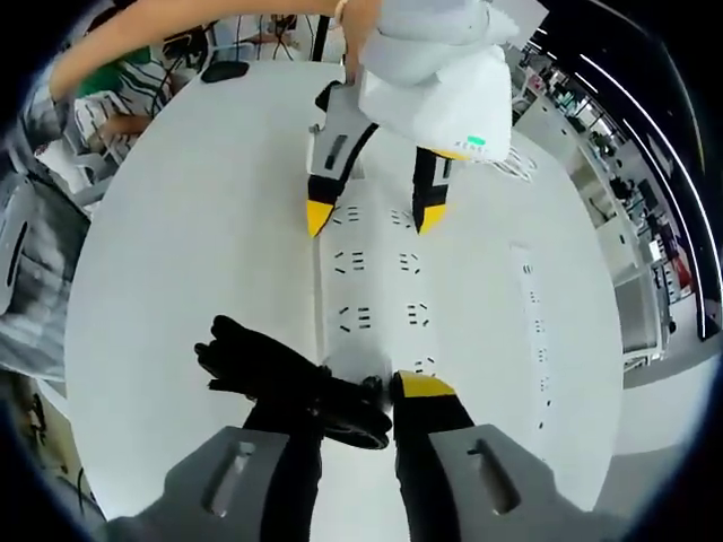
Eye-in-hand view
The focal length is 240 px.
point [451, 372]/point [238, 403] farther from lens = point [451, 372]
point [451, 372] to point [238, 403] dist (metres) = 0.193
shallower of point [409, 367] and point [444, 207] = point [409, 367]
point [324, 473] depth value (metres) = 0.146
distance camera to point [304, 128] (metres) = 0.274
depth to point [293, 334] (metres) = 0.185
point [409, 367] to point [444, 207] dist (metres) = 0.140
